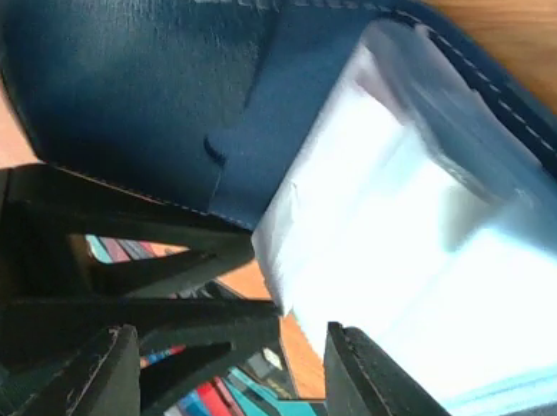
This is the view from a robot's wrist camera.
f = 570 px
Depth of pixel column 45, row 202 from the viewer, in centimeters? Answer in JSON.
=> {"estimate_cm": 16.2}
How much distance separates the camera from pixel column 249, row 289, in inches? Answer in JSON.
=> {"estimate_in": 8.7}
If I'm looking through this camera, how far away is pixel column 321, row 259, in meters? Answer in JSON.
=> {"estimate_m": 0.141}
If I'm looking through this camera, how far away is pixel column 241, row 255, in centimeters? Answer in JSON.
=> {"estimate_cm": 19.2}
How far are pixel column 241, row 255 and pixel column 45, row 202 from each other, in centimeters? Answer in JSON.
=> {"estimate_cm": 6.6}
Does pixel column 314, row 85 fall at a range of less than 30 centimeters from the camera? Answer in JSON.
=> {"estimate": true}
